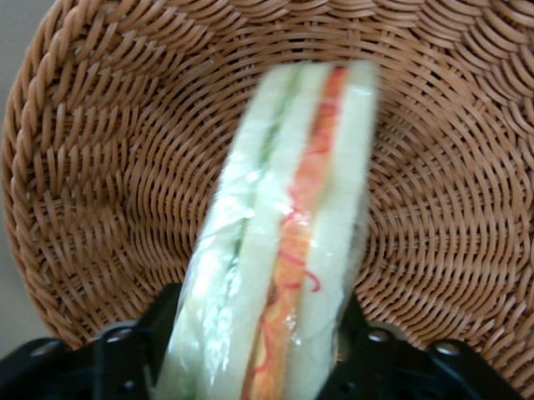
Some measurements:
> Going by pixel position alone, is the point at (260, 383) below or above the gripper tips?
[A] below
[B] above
[A] below
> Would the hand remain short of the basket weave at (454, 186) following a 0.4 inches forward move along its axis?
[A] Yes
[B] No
[A] Yes
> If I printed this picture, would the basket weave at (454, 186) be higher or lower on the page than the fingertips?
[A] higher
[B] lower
[A] higher
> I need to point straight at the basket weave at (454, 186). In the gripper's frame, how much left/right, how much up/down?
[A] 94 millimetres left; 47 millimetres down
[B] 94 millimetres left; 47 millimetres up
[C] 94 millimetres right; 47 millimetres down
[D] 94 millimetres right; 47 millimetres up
[D] 94 millimetres right; 47 millimetres up
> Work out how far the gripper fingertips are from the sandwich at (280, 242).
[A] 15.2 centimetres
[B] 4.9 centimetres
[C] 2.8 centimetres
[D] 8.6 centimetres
[B] 4.9 centimetres
